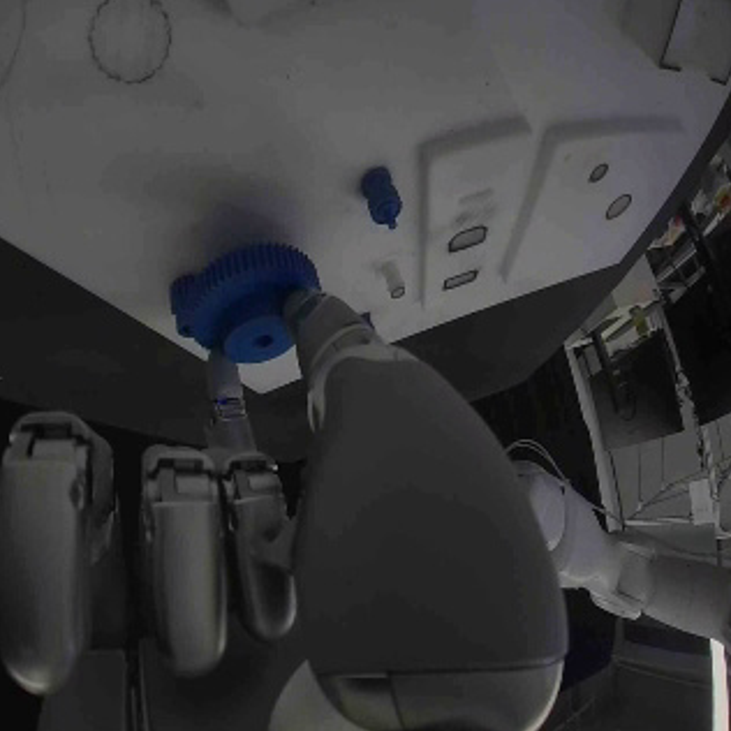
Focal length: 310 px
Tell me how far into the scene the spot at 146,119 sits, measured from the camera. 7.2 cm.
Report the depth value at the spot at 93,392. 18.4 cm.
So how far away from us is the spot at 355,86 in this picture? 9.4 cm.
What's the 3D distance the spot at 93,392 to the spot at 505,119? 30.3 cm.
